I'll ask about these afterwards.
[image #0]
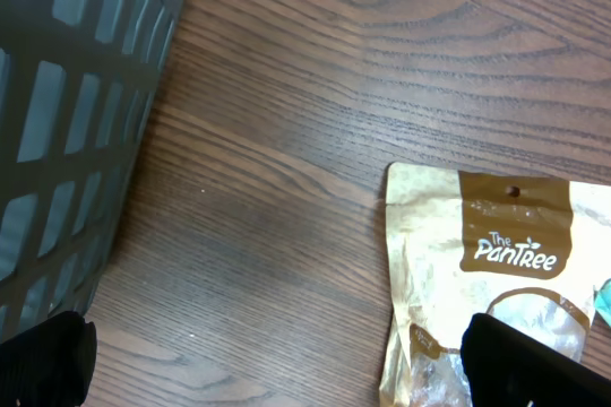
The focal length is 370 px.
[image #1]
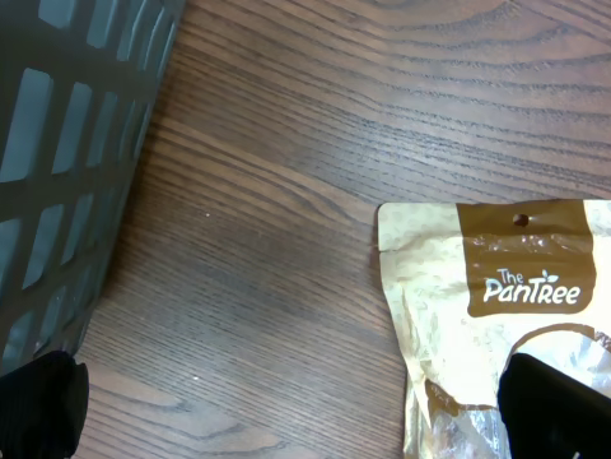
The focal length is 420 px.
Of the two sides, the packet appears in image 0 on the right.
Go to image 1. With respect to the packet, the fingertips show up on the left side of the frame.
